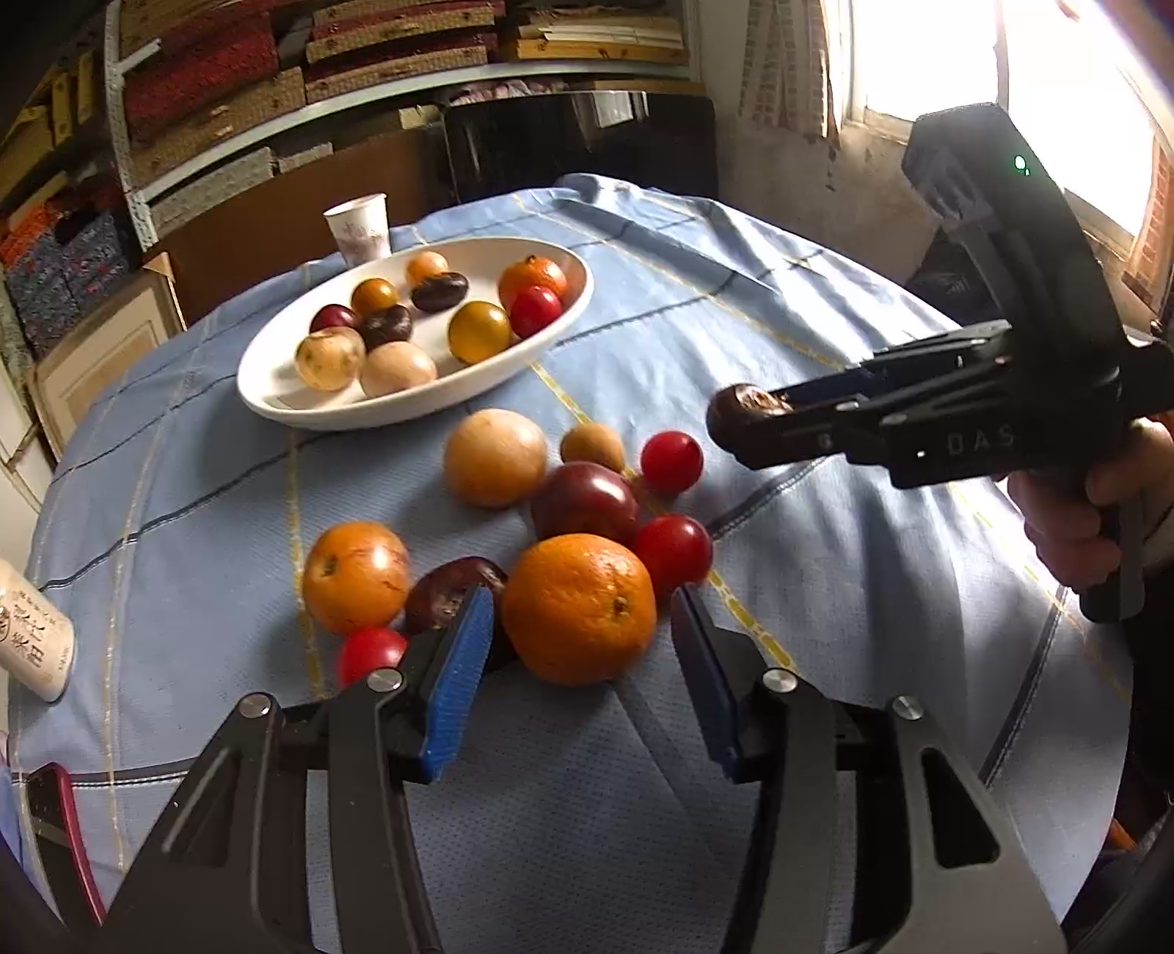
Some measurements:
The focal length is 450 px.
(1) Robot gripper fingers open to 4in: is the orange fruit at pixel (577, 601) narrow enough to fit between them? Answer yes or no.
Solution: yes
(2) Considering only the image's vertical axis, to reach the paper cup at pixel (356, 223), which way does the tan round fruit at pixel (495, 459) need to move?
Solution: up
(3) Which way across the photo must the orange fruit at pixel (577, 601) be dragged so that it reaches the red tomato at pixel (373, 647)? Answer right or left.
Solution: left
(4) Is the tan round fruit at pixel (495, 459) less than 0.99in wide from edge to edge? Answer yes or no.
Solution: no
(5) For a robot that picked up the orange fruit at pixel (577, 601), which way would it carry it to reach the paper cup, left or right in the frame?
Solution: left
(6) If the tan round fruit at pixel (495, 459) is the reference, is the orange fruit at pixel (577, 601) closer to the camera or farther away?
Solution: closer
